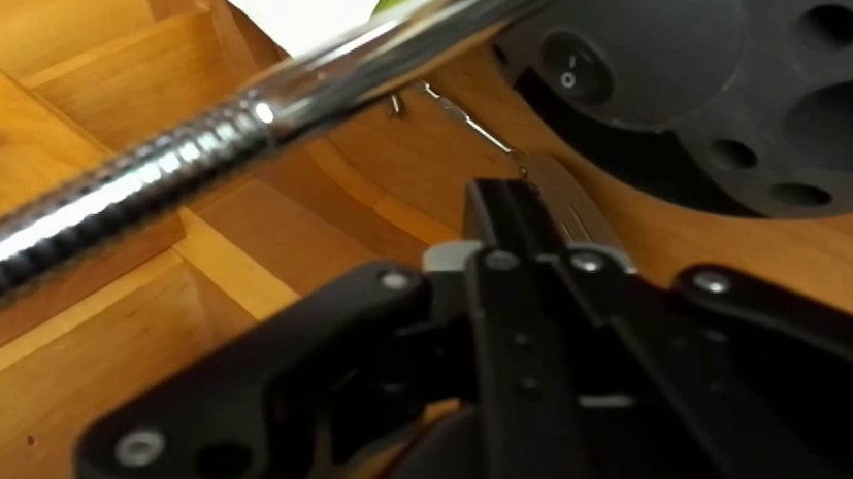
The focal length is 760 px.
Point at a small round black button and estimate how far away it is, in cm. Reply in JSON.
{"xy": [576, 69], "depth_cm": 19.6}
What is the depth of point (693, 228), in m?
0.313
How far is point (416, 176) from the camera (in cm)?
45.4
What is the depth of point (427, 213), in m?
0.464
